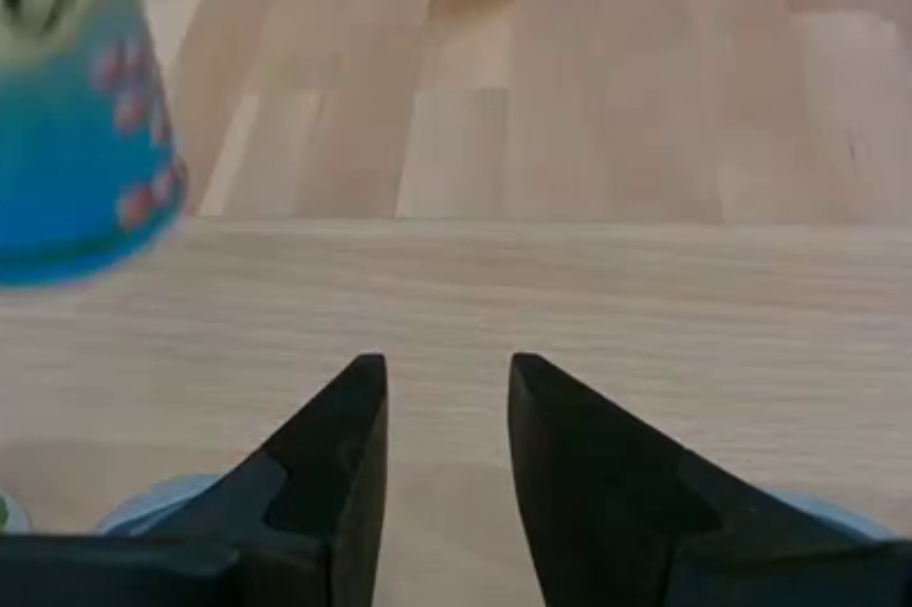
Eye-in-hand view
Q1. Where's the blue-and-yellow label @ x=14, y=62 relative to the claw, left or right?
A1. Left.

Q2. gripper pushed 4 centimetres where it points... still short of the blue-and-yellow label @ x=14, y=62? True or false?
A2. True.

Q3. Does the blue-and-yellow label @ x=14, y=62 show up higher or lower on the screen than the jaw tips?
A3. Higher.

